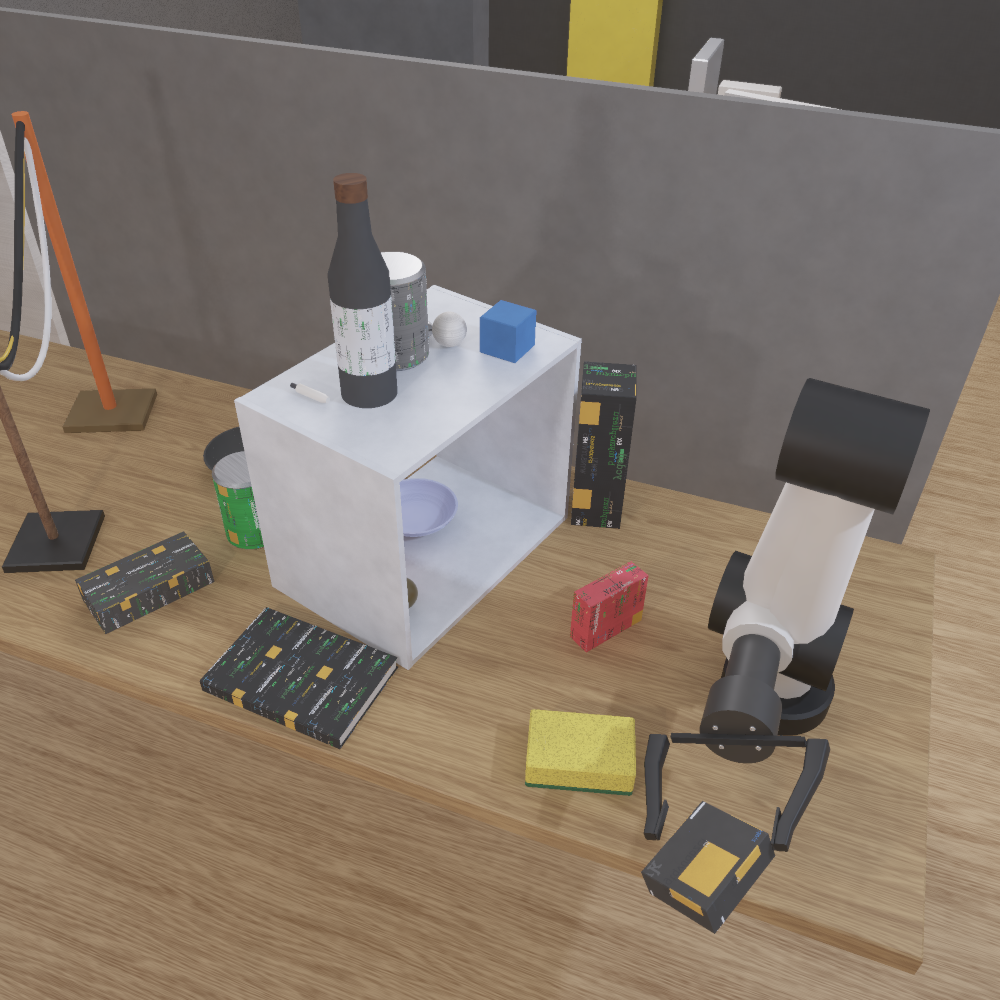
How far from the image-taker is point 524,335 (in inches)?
40.87

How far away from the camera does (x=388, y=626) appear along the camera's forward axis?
1.03 meters

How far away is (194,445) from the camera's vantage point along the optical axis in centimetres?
137.8

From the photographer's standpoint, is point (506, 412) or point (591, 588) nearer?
point (591, 588)

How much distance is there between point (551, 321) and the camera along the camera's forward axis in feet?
5.15

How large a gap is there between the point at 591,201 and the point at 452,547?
1.948ft

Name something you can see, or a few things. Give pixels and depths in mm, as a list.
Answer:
- plug [310,393]: 977 mm

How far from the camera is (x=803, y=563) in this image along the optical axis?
84.9 cm

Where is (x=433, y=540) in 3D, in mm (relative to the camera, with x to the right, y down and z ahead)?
(-87, 53, 1213)

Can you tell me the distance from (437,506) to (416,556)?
95mm

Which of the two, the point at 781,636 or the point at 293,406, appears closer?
the point at 781,636

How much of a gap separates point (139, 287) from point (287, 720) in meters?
1.21

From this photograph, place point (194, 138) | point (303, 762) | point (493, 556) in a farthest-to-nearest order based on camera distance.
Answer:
point (303, 762)
point (194, 138)
point (493, 556)

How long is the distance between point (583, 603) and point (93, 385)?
92.7cm

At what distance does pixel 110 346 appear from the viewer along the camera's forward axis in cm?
200.4

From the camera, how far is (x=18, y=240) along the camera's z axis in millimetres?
1127

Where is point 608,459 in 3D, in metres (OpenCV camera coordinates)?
(0.137, -0.051, 1.174)

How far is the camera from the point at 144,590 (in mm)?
1097
